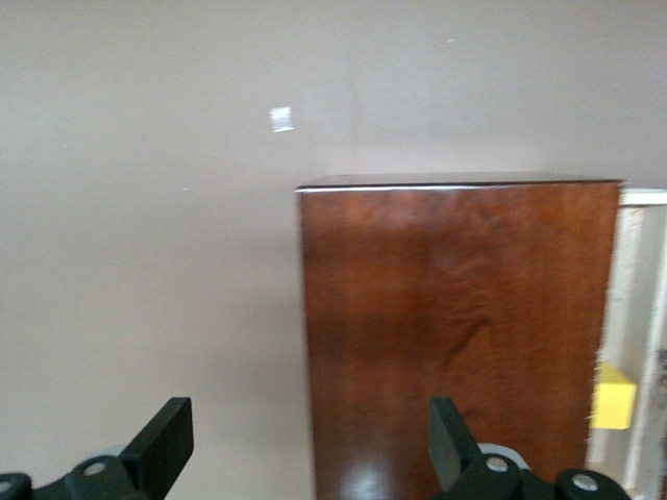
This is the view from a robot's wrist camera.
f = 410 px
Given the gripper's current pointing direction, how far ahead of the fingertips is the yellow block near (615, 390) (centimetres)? 22.3
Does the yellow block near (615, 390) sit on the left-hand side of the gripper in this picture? no
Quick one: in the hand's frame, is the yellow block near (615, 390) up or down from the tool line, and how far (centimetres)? down by 9.1
